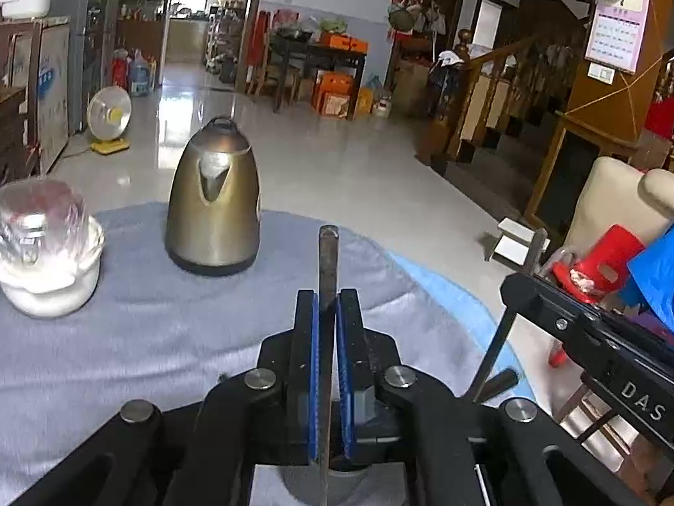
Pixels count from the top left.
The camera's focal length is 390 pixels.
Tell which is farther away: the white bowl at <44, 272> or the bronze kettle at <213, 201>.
The bronze kettle.

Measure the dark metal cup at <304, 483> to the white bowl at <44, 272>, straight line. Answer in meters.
0.364 m.

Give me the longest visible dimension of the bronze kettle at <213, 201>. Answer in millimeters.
236 mm.

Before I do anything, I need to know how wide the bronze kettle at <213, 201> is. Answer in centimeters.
13.6 cm.

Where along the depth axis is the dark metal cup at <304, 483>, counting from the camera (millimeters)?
278 mm.

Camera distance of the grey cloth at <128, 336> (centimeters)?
44.0 cm.

